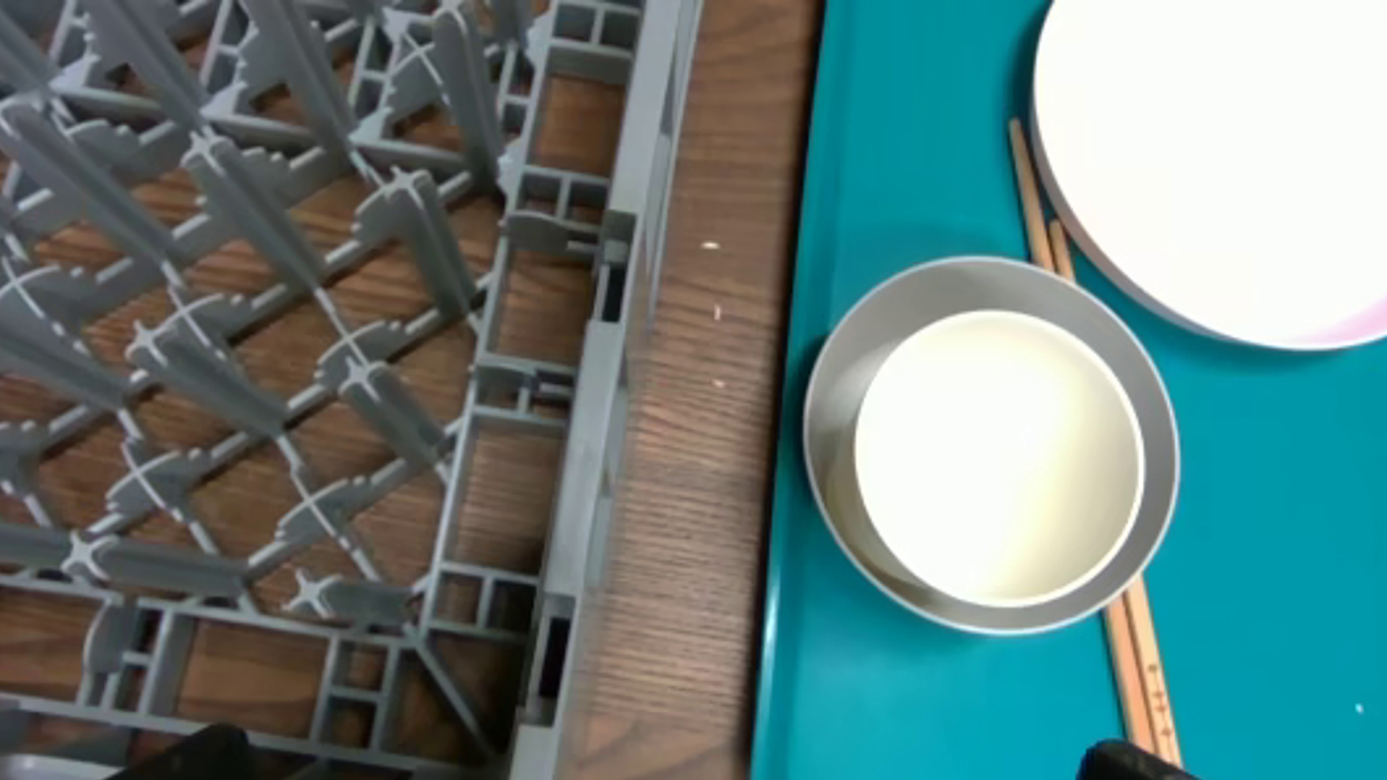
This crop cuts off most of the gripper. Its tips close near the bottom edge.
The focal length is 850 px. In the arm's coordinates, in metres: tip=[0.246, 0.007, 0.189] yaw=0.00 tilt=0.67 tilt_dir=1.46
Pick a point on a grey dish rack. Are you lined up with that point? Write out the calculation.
Grey dish rack: at (53, 82)
Where the gripper would land, going straight down: (614, 691)
Offset right in the picture ~ -0.200 m
Offset up in the picture ~ 0.202 m
Picture right, in the arm's axes = (cos(yaw), sin(yaw)) = (cos(0.00), sin(0.00)) = (1.000, 0.000)
Picture up, in the arm's axes = (-sin(yaw), cos(yaw)) = (0.000, 1.000)
Move = offset right * picture right + offset up * picture up = -0.200 * (1.000, 0.000) + 0.202 * (0.000, 1.000) = (-0.200, 0.202) m
New position = tip + move = (0.246, 0.007) + (-0.200, 0.202) = (0.046, 0.209) m
Length of the move = sqrt((-0.200)**2 + 0.202**2) = 0.284 m
Lined up (within 0.02 m)? 0.284 >= 0.02, so no
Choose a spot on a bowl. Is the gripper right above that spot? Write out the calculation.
Bowl: at (977, 336)
Where the gripper would land, going straight down: (614, 691)
Offset right in the picture ~ 0.090 m
Offset up in the picture ~ 0.095 m
Picture right, in the arm's axes = (cos(yaw), sin(yaw)) = (cos(0.00), sin(0.00)) = (1.000, 0.000)
Picture up, in the arm's axes = (-sin(yaw), cos(yaw)) = (0.000, 1.000)
Move = offset right * picture right + offset up * picture up = 0.090 * (1.000, 0.000) + 0.095 * (0.000, 1.000) = (0.090, 0.095) m
New position = tip + move = (0.246, 0.007) + (0.090, 0.095) = (0.336, 0.102) m
Length of the move = sqrt(0.090**2 + 0.095**2) = 0.131 m
Lined up (within 0.02 m)? 0.131 >= 0.02, so no
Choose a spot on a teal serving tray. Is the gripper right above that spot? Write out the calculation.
Teal serving tray: at (1328, 574)
Where the gripper would land, going straight down: (614, 691)
Offset right in the picture ~ 0.265 m
Offset up in the picture ~ 0.044 m
Picture right, in the arm's axes = (cos(yaw), sin(yaw)) = (cos(0.00), sin(0.00)) = (1.000, 0.000)
Picture up, in the arm's axes = (-sin(yaw), cos(yaw)) = (0.000, 1.000)
Move = offset right * picture right + offset up * picture up = 0.265 * (1.000, 0.000) + 0.044 * (0.000, 1.000) = (0.265, 0.044) m
New position = tip + move = (0.246, 0.007) + (0.265, 0.044) = (0.511, 0.051) m
Length of the move = sqrt(0.265**2 + 0.044**2) = 0.269 m
Lined up (within 0.02 m)? 0.269 >= 0.02, so no
